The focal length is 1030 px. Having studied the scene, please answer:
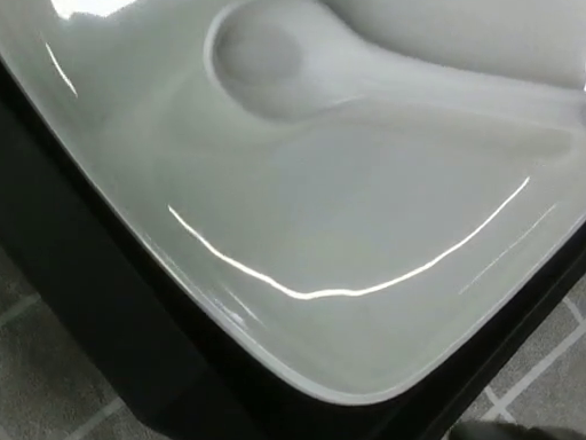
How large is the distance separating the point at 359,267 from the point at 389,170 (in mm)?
39

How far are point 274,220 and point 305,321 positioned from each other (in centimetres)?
3.4

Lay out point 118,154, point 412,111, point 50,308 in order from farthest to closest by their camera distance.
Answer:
point 412,111 → point 118,154 → point 50,308

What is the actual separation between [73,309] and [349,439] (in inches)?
4.01

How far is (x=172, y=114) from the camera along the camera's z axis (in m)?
0.323

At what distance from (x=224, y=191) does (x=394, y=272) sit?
0.200ft

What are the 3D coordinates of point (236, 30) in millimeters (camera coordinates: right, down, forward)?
(-19, -63, 342)

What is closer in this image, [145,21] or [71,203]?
[71,203]

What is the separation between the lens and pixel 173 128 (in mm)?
321

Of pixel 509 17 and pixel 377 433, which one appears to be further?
pixel 509 17

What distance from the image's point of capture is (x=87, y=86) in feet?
1.017

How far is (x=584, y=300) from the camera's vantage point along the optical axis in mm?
391

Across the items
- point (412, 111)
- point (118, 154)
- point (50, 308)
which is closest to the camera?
point (50, 308)

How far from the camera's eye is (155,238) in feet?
0.967

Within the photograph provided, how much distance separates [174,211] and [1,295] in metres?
0.058

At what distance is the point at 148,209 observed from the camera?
11.94 inches

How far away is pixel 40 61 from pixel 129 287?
0.076 m

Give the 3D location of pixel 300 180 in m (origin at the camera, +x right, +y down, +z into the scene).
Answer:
(0.002, -0.013, 0.337)

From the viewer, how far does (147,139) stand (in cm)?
31.6

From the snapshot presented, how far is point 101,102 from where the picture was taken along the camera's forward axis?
31.1 centimetres

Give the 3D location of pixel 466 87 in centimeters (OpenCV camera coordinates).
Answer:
(6.0, -4.6, 37.8)

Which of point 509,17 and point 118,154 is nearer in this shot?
point 118,154

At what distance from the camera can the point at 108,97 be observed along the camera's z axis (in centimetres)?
31.3
